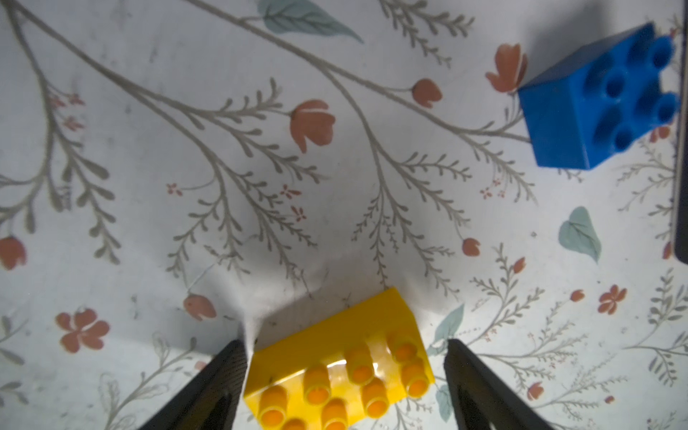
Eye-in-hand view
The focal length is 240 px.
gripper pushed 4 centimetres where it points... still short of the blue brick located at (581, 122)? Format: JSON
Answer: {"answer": false}
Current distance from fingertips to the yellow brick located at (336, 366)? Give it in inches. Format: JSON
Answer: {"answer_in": 0.5}
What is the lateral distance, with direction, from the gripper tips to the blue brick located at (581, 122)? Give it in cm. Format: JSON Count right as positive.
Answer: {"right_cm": 7.7}
